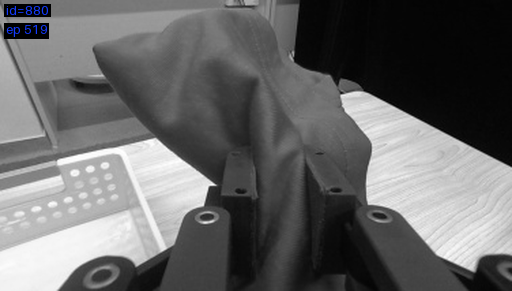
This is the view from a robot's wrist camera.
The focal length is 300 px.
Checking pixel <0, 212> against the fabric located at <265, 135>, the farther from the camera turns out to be pixel <0, 212>.
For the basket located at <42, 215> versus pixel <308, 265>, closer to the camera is pixel <308, 265>.
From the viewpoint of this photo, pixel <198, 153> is 10.4 cm away.
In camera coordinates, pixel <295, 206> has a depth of 8.7 cm.
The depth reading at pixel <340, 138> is 12.4 cm.
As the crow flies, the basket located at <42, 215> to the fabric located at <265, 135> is 31.4 cm.
